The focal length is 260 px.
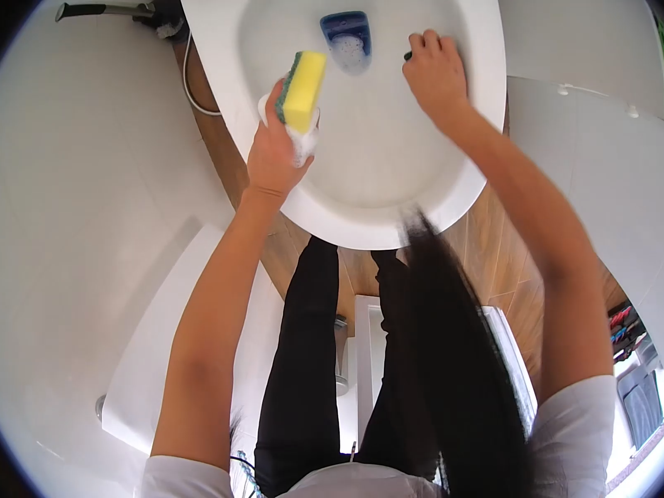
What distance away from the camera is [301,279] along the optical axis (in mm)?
574

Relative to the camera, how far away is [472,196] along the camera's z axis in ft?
1.024

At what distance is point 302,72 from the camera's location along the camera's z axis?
0.184 meters

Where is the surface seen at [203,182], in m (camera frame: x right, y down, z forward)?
(-0.346, -0.176, 0.602)

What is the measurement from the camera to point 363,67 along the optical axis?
369mm

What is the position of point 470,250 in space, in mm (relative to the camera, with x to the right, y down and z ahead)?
(503, 8, 830)

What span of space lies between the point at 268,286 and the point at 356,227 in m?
0.676

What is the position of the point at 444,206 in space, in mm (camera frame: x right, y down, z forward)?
(155, -58, 324)

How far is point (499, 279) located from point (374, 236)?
33.85 inches

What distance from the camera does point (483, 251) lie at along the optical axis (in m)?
0.828

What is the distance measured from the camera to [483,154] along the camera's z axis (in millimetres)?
207

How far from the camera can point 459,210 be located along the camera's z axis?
12.77 inches

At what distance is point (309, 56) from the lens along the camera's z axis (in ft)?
0.603

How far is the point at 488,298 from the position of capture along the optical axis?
97.4 cm
